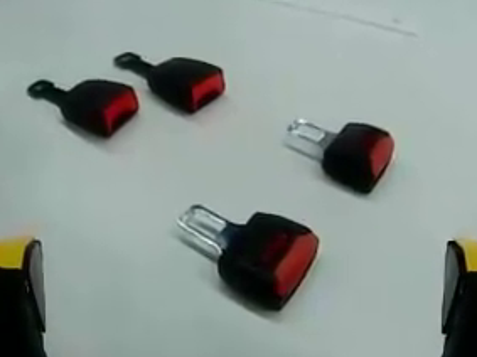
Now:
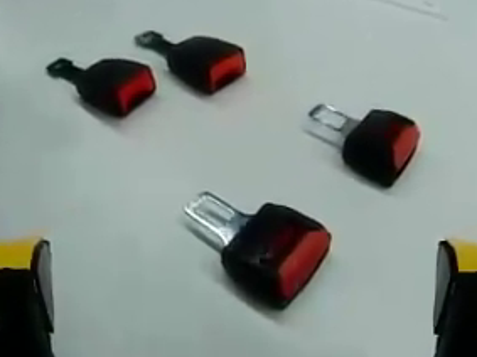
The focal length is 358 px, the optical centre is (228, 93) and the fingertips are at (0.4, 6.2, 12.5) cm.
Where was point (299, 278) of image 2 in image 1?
[293, 280]
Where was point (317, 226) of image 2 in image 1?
[307, 231]
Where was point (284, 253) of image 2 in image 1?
[278, 257]
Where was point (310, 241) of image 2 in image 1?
[301, 245]
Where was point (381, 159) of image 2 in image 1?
[359, 168]
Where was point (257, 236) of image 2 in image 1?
[250, 243]
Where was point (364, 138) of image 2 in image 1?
[343, 150]
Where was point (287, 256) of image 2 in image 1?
[281, 260]
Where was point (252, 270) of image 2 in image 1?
[247, 275]
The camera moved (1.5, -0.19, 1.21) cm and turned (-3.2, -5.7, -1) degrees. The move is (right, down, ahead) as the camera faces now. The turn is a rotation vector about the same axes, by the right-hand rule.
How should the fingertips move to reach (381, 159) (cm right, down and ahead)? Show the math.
In image 1: (359, 168)
Lens distortion: too large to triangulate
Depth by eye ≈ 23.0 cm
Right of the camera ≈ 10.7 cm
Down from the camera ≈ 4.6 cm
Offset = (right, down, depth) - fingertips = (10.7, 4.6, 23.0) - (0.4, 6.2, 12.5) = (10.3, -1.6, 10.5) cm
Between the fingers? no
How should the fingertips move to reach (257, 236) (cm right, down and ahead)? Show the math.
In image 1: (250, 243)
Lens distortion: large, but it has little effect on this depth
Without the rotation = (250, 243) rotated by (3.2, 5.7, 1) degrees = (283, 222)
Disparity in x = 283 - 257 = 26 px
Pixels from centre = 283 - 228 = 55 px
Depth = (focal length * move right - pixels from centre * move ahead) / disparity = (358 * 1.5 - 55 * 1.21) / 26 = (537 - 66.55) / 26 = 470.45 / 26 = 18.1 cm
Right of the camera ≈ 1.5 cm
Down from the camera ≈ 7.7 cm
Offset = (right, down, depth) - fingertips = (1.5, 7.7, 18.1) - (0.4, 6.2, 12.5) = (1.1, 1.5, 5.6) cm
Between the fingers? no
